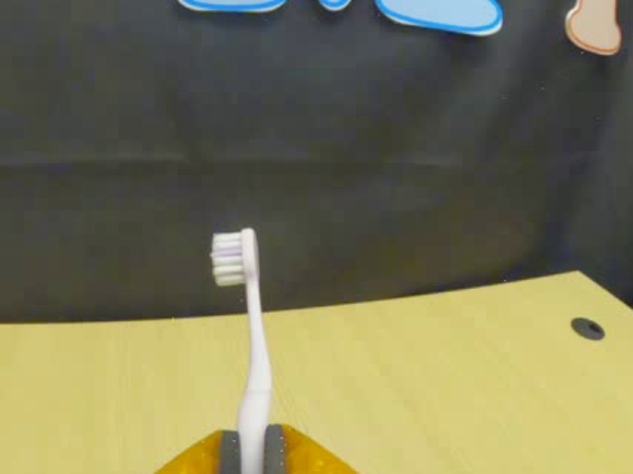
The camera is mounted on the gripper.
Which one is closer to the lens, the white slim toothbrush at (258, 388) or the point at (568, 51), in this image? The white slim toothbrush at (258, 388).
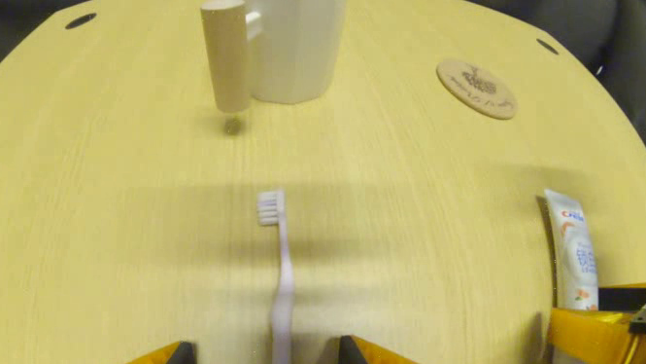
Which one is closer to the lens, the point at (464, 179) or the pink toothbrush at (280, 324), in this image? The pink toothbrush at (280, 324).
